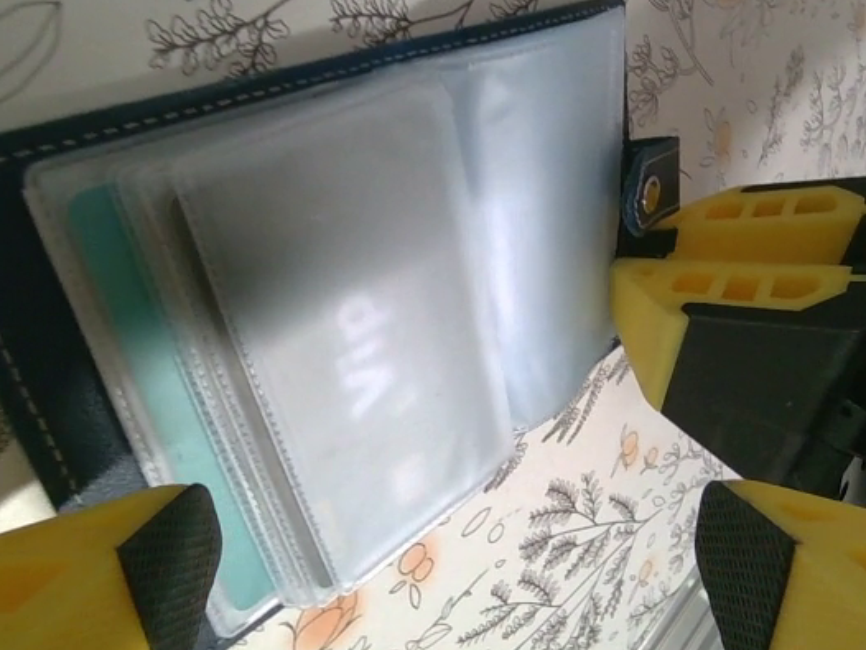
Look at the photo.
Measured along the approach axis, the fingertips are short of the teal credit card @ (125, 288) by sixteen millimetres.
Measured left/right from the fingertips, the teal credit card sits forty-nine millimetres left.
